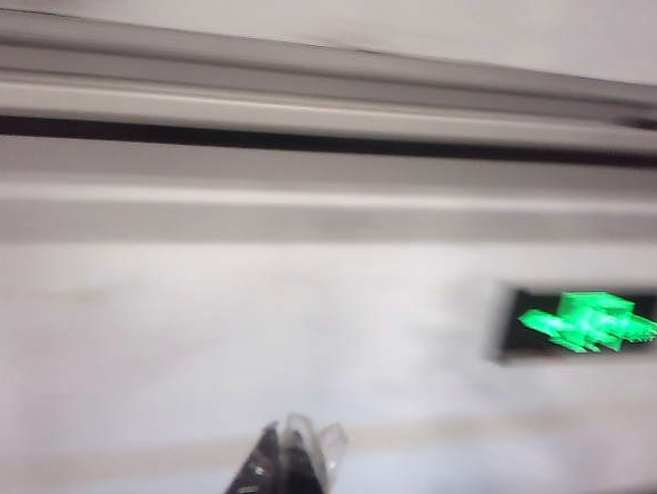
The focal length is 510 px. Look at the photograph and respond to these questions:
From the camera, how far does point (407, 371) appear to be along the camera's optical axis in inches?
35.08

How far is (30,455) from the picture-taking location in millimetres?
778

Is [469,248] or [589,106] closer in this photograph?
[589,106]

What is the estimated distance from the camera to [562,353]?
37.60 inches

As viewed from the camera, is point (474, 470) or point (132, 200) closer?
point (132, 200)

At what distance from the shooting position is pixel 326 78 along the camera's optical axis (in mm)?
351

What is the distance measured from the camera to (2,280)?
66.5cm

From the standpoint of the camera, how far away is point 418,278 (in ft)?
2.702

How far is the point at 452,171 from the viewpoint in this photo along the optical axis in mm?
767

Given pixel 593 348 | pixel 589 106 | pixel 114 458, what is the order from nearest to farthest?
pixel 589 106
pixel 114 458
pixel 593 348

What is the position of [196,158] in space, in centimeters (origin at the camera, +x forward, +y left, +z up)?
(66.9, 17.3, 11.6)

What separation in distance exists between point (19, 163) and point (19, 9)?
371mm

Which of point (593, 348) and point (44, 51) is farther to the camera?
point (593, 348)

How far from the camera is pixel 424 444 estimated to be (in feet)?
3.191

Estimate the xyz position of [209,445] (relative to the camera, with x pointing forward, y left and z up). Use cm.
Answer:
(85.1, 19.8, -32.8)

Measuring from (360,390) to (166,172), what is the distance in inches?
19.17

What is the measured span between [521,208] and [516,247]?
0.069 metres

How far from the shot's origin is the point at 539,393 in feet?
3.264

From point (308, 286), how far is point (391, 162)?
0.738ft

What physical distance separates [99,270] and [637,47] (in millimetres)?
680

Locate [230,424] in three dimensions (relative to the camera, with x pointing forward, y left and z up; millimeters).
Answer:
(845, 162, -293)

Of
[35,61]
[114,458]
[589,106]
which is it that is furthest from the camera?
[114,458]

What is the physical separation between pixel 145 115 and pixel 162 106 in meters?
0.011
